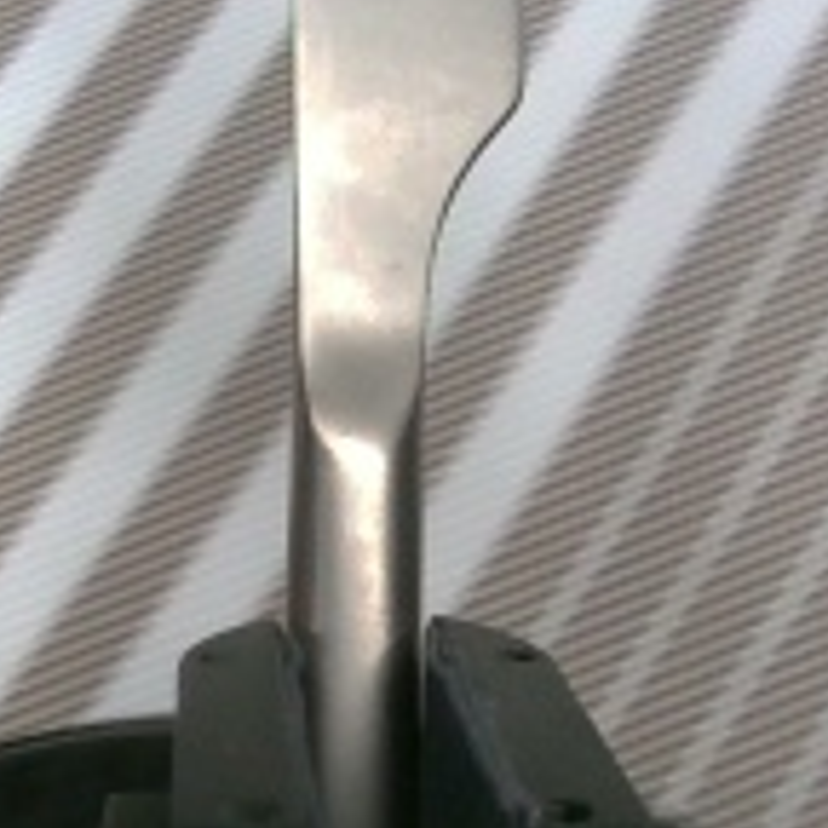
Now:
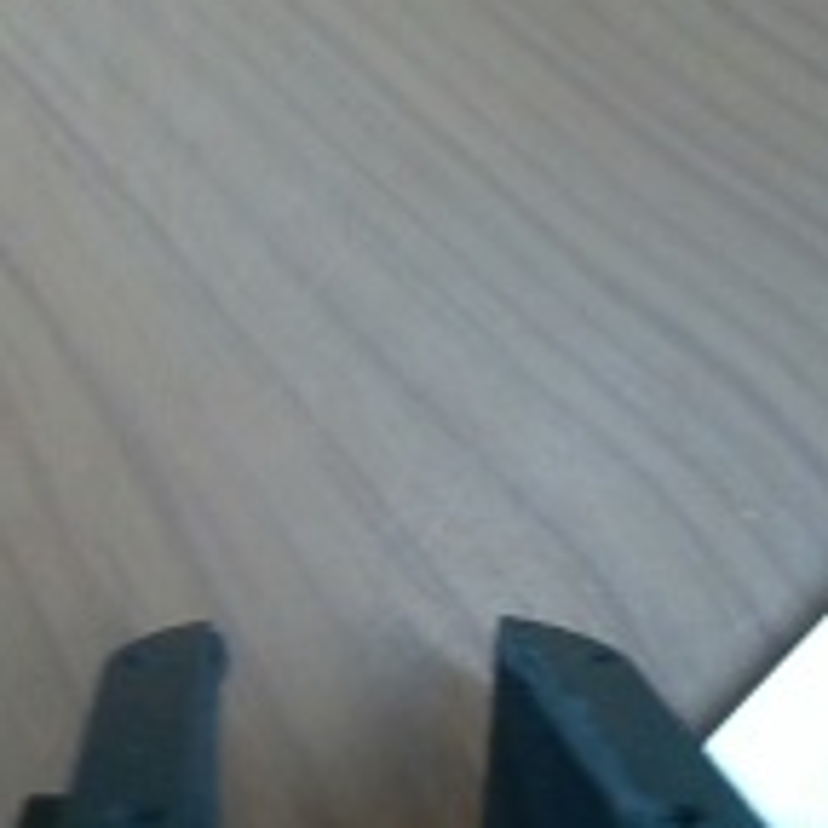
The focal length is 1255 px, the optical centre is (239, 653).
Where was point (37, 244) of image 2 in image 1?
out of view
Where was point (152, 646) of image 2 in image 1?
on the gripper
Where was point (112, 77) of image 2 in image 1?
out of view
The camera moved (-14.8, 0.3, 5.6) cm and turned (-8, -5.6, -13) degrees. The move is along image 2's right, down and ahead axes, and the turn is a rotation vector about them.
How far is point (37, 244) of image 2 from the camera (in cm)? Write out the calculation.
In image 1: out of view, so can't triangulate
Depth: about 13.1 cm
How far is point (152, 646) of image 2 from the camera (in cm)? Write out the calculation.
In image 1: it moves with the camera, so can't triangulate
Depth: about 10.0 cm
